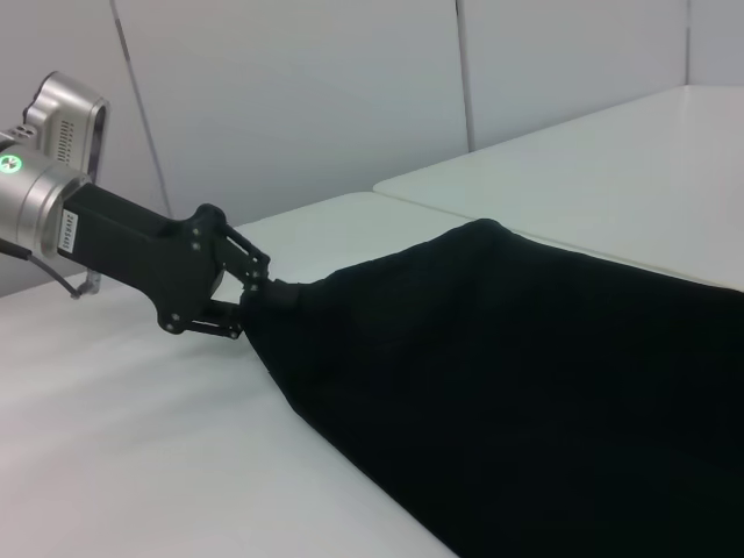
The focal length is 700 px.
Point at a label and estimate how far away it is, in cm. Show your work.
Pixel: (68, 231)
Edge pixels: (65, 250), (71, 213)
Size in the image = sqrt((71 - 65)**2 + (250 - 213)**2) = 37 px
True size ~ 2.4 cm
Depth = focal length * true size / size in the image = 700 * 2.4 / 37 = 45.4 cm
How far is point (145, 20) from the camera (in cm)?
75.4
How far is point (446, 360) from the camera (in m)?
0.43
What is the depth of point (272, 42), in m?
0.81
